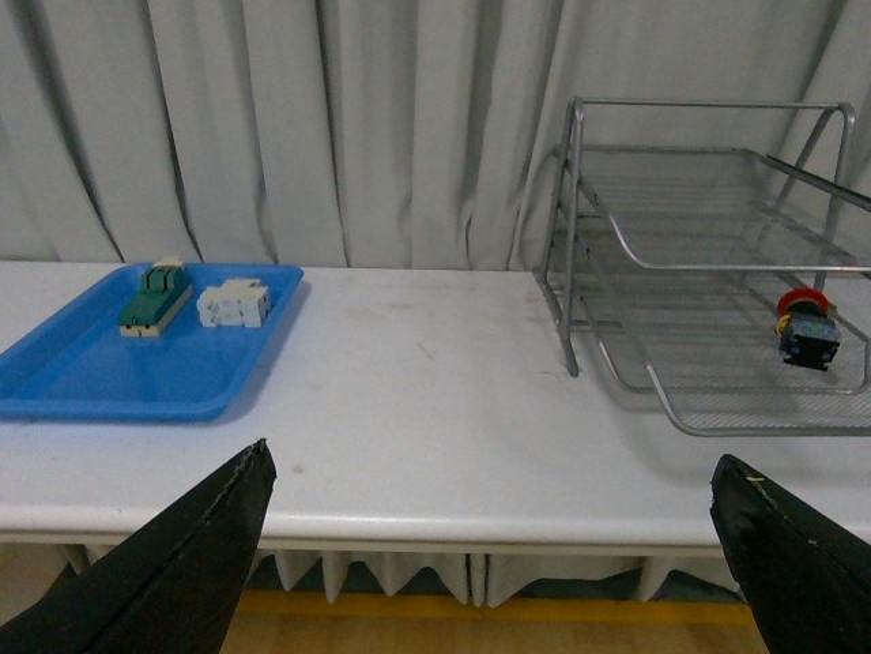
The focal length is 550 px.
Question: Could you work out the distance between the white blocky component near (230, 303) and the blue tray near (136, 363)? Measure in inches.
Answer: 4.7 in

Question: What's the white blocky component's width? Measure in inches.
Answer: 3.3 in

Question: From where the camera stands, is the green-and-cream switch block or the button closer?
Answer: The button

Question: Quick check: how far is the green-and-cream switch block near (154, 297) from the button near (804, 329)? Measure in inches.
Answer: 26.7 in

